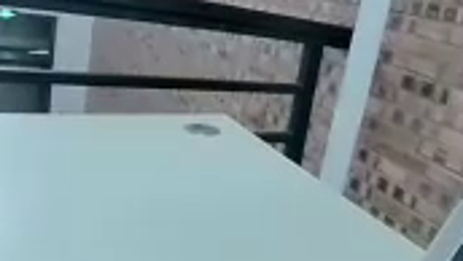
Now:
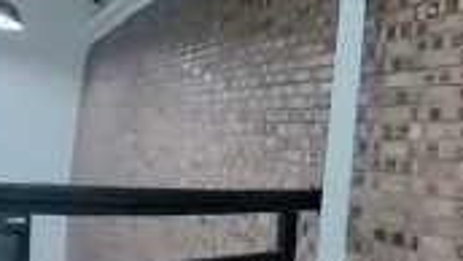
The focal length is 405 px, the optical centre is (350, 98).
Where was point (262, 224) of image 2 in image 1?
[284, 60]
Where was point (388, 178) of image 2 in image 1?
[428, 24]
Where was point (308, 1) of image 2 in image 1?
out of view
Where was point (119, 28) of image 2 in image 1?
out of view
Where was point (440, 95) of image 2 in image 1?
out of view
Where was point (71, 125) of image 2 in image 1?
out of view
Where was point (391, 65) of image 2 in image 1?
out of view
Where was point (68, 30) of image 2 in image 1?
out of view
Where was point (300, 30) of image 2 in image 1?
out of view
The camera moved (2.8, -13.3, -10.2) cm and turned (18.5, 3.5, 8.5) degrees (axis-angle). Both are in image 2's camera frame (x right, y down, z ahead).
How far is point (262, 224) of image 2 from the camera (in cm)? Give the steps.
Match in image 1: (284, 60)
Lens distortion: too large to triangulate
Estimated depth: about 187.0 cm
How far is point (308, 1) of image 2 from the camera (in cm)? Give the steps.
Match in image 1: out of view, so can't triangulate
Estimated depth: about 188.8 cm
